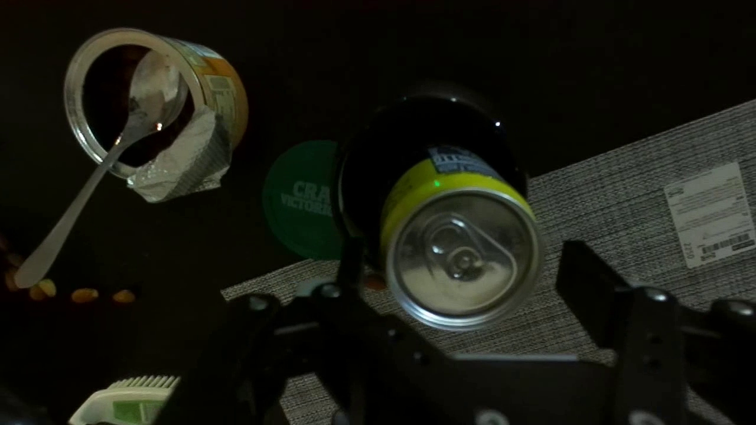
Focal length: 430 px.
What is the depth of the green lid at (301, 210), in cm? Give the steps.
Actual size ≈ 8.2 cm
Edges: (298, 144), (304, 256)
Size in pixels = √((304 - 298)² + (256 - 144)²) = 112 px
Depth = focal length × actual size / size in pixels = 430 × 8.2 / 112 = 31.5 cm
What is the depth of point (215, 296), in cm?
34.9
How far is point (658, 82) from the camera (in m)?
0.274
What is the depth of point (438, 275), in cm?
15.4
